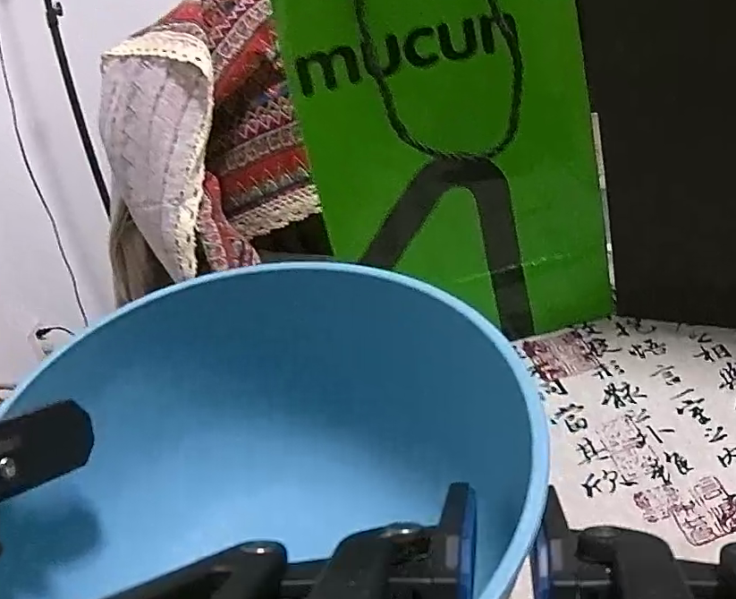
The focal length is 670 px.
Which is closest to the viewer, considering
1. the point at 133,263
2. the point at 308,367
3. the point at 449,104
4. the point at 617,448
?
the point at 308,367

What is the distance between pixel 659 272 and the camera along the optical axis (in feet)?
1.33

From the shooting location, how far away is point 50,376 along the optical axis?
0.18 metres

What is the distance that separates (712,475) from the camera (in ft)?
0.95

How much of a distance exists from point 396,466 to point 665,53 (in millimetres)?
289

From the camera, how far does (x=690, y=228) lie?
380 mm

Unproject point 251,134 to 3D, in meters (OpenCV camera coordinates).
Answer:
(-0.176, -0.240, 0.951)

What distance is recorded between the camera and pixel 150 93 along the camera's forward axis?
0.91 metres

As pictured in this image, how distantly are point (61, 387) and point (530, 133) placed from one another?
1.008ft

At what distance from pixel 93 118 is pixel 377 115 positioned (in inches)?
57.80

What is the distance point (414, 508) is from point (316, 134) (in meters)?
0.26

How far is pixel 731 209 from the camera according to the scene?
0.36m

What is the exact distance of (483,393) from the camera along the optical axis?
6.34 inches

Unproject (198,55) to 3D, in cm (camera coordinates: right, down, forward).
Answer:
(-24.4, -33.5, 86.3)

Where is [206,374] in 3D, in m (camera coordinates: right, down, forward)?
(-0.051, 0.023, 0.205)

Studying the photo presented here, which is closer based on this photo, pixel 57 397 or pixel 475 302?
pixel 57 397

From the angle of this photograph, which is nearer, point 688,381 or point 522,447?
point 522,447

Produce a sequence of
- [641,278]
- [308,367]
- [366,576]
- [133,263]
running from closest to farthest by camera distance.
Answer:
[366,576], [308,367], [641,278], [133,263]

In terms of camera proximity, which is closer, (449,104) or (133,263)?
(449,104)

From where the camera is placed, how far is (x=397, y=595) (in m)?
0.09

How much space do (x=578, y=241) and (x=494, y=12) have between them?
0.16 m

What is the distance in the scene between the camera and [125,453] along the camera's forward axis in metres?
0.19

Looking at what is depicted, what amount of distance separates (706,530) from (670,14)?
0.914 ft
